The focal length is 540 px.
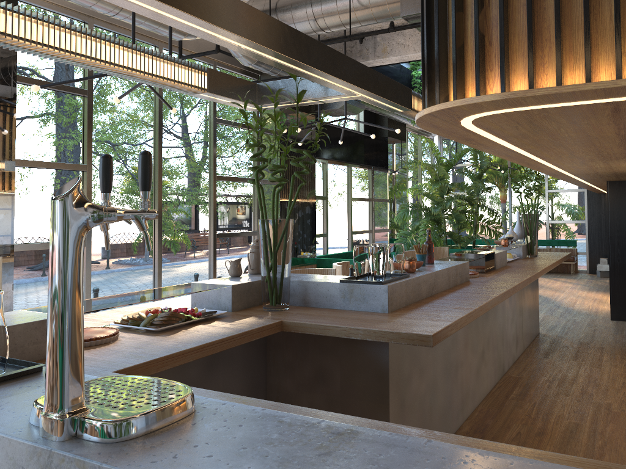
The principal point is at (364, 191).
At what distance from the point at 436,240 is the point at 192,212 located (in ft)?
18.1

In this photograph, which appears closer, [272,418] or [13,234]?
[272,418]

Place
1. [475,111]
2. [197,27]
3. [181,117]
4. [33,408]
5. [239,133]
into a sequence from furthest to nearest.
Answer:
1. [239,133]
2. [181,117]
3. [475,111]
4. [197,27]
5. [33,408]

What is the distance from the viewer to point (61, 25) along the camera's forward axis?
7.85 feet

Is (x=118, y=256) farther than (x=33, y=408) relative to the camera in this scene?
Yes

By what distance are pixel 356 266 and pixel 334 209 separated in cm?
752

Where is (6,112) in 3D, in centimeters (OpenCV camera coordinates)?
(-314, -69, 475)

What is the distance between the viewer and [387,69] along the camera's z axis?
32.3 feet

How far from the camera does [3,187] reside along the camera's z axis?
471 cm

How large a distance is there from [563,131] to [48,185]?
502cm

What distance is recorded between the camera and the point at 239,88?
3.42 metres

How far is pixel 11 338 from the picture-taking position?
6.53ft

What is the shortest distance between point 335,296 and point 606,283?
10360 millimetres

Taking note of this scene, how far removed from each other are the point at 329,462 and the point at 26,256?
18.1 ft

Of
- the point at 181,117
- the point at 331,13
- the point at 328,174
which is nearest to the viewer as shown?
the point at 331,13

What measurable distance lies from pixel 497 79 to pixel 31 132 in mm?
4997

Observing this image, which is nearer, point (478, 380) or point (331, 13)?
point (478, 380)

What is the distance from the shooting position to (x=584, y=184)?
8974mm

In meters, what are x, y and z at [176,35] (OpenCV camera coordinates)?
(-2.01, -1.66, 5.79)

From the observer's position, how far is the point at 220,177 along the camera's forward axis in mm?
7687

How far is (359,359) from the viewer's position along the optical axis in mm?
3038

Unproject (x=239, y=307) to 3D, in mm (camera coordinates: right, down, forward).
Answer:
(-718, 668, 3111)

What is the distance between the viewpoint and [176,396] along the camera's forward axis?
1092 millimetres
